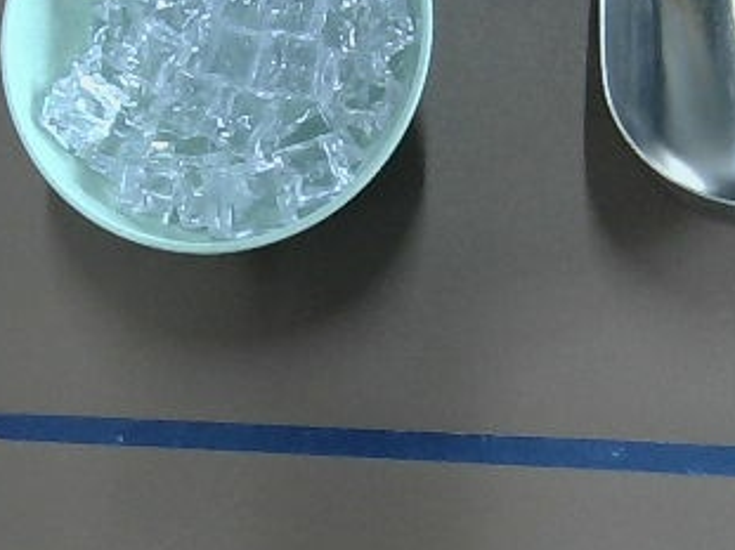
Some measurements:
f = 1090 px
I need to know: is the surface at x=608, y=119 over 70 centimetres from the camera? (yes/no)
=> No
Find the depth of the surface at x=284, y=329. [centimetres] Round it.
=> Approximately 38 centimetres.
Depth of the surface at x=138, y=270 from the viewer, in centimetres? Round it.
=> That's 39 centimetres.
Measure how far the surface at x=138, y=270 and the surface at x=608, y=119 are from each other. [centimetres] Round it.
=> Around 17 centimetres, point to point.
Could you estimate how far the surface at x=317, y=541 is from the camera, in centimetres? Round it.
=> The camera is 37 centimetres from the surface at x=317, y=541.
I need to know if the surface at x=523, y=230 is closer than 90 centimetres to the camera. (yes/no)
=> Yes
